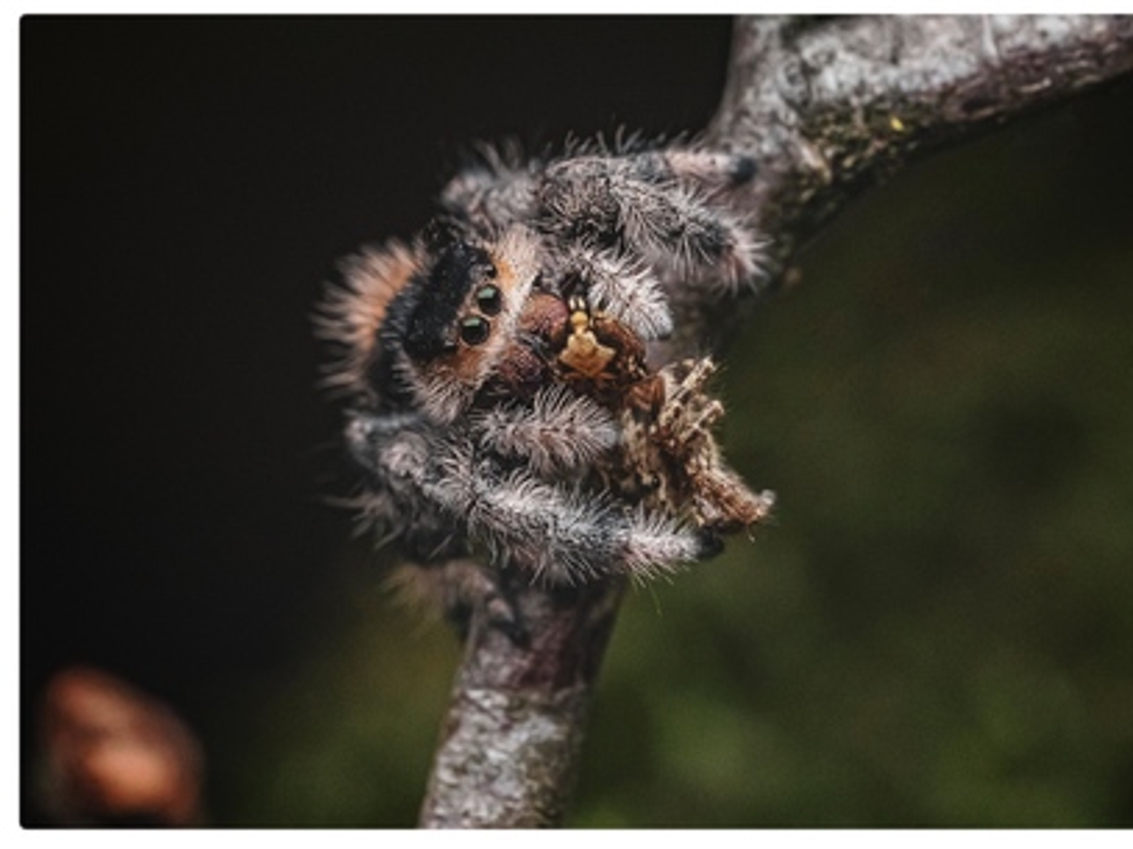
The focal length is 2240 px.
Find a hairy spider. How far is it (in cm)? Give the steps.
Location: (544, 368)
Edges: (460, 558), (627, 146)
Size in the image = √((627 − 460)² + (558 − 146)²) = 445 px
Actual size ≈ 1.4 cm
Depth = focal length × actual size / size in the image = 2240 × 1.4 / 445 = 7.0 cm
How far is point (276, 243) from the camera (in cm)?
8.4
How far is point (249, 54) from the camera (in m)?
0.08
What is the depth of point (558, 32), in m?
0.08
